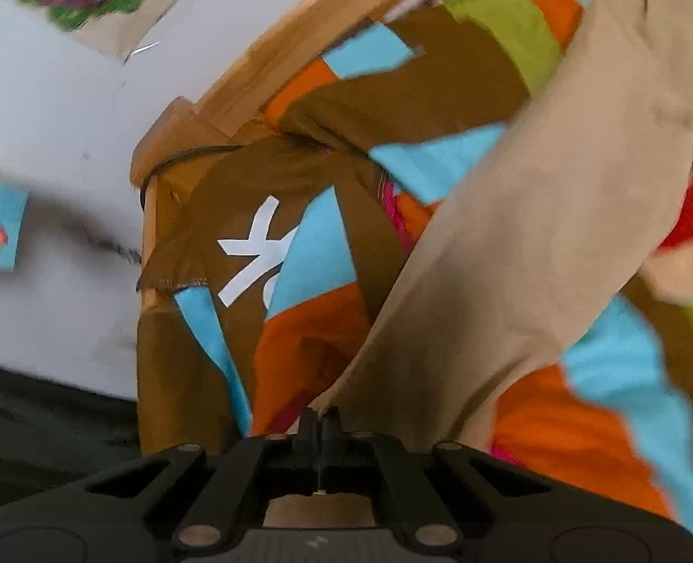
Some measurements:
Input: Find the depth of the surface at [261, 455]. Reply in plain English.
Output: The distance from the camera to the surface at [261, 455] is 89 mm.
Input: How far from the camera would you say the surface at [387, 262] is? Reply in plain English.
Output: The surface at [387, 262] lies at roughly 208 mm from the camera.
Input: Out of the surface at [52, 56] and the surface at [31, 318], which is closer in? Reply in plain English.
Output: In the depth comparison of the surface at [52, 56] and the surface at [31, 318], the closer one is the surface at [52, 56].
Input: Where along the depth axis is the surface at [552, 310], counting from the camera? Reply in plain English.
Output: Relative to the camera, the surface at [552, 310] sits at a depth of 185 mm.
